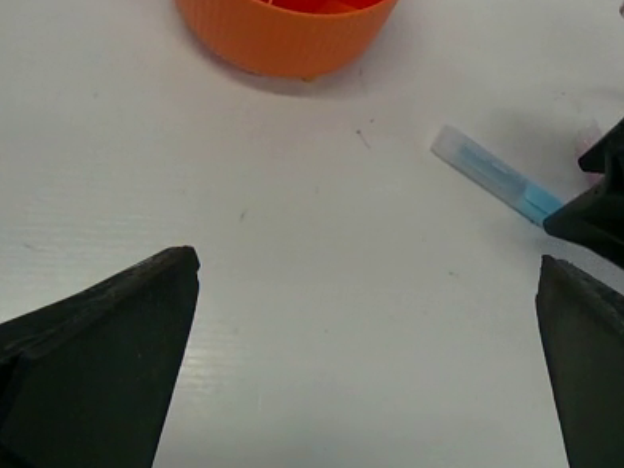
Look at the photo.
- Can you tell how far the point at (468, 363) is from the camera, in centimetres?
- 40.2cm.
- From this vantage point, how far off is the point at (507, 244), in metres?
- 0.432m.
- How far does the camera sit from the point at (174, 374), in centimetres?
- 14.2cm.
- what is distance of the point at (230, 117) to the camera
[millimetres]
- 410mm.
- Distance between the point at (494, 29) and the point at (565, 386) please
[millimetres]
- 420mm.
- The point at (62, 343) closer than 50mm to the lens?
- No.
